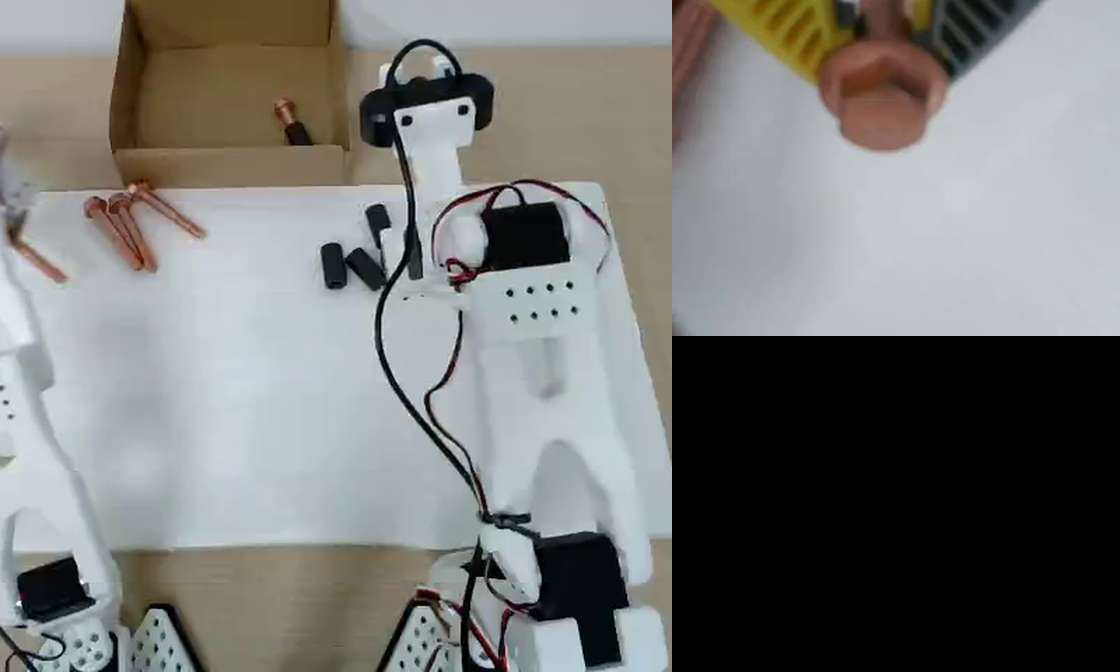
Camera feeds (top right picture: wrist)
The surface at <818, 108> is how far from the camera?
About 7.5 inches from the camera.
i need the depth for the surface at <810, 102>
Close to 7.5 inches.
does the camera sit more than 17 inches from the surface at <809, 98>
no
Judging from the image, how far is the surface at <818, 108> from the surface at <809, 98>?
Looks like 0.3 inches.
